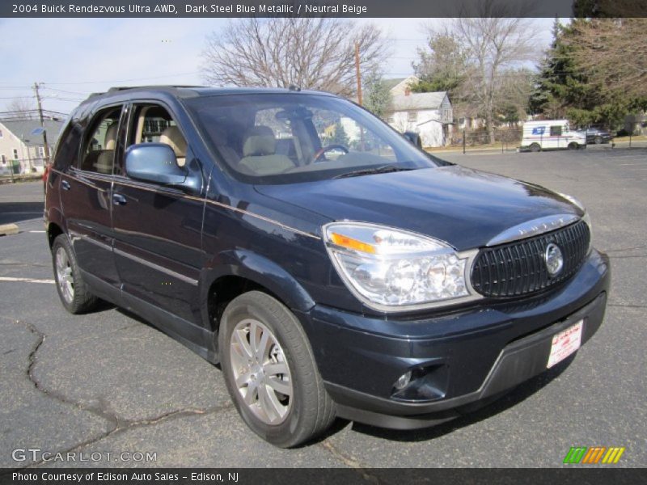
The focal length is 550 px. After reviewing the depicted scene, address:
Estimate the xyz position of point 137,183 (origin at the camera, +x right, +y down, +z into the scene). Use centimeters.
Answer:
(-119, -37, 350)

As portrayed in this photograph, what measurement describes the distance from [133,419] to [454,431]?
177 centimetres

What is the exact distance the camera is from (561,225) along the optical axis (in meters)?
2.68

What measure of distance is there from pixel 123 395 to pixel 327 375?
164 centimetres

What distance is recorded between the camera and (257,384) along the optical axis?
110 inches

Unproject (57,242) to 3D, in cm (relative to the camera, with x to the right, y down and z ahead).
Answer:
(-244, 0, 502)

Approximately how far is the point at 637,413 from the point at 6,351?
4.30m

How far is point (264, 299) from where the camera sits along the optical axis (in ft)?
8.52

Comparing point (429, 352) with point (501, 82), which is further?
point (501, 82)

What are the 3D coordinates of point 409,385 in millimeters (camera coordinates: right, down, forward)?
(351, 582, 2236)

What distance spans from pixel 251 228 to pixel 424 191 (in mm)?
901

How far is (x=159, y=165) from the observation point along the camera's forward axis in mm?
3084

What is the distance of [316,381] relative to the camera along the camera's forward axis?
96.3 inches

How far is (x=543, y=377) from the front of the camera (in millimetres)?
3275

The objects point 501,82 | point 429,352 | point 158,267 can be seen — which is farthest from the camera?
point 501,82

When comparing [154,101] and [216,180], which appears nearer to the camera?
[216,180]

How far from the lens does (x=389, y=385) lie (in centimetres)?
221

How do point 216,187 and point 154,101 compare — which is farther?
point 154,101

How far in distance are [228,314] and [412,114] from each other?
66786 mm

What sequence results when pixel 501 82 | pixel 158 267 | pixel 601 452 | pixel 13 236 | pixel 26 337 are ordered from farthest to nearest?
pixel 501 82 → pixel 13 236 → pixel 26 337 → pixel 158 267 → pixel 601 452

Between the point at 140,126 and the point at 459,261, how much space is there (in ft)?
8.49

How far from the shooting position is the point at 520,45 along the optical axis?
5550 cm

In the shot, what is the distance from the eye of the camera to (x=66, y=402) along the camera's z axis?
333cm
